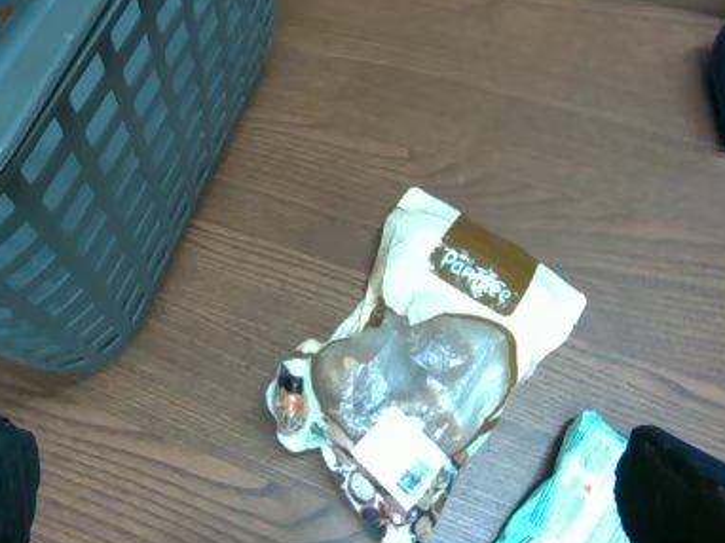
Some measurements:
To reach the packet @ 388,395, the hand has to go right.
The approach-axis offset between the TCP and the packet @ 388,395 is 233 mm.
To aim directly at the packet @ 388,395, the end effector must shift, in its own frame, down.
